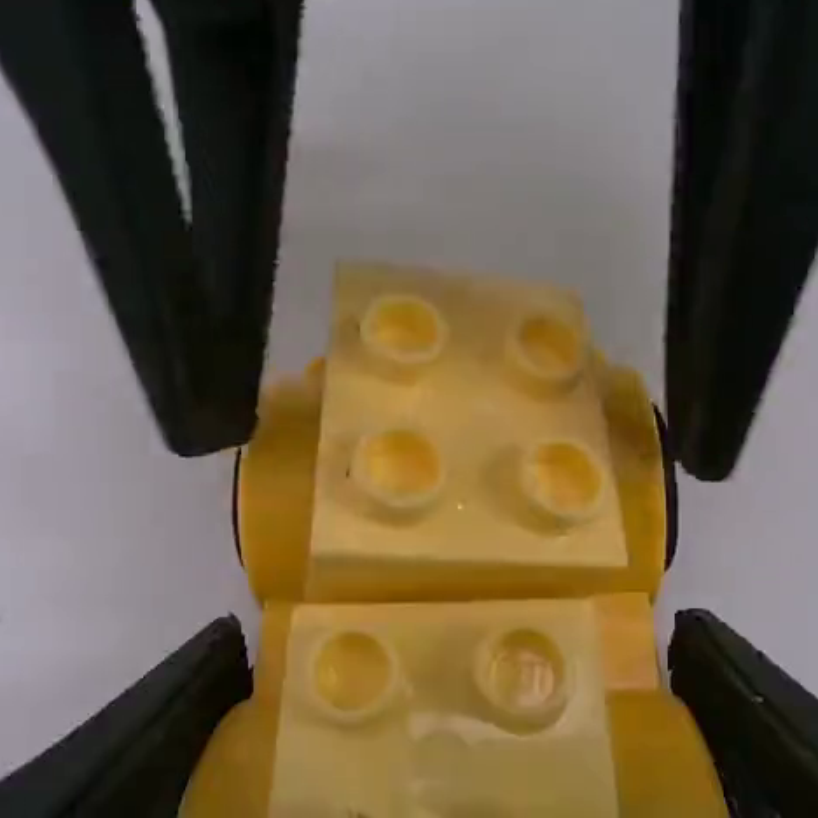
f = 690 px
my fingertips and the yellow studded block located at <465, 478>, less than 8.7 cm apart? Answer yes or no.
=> Yes
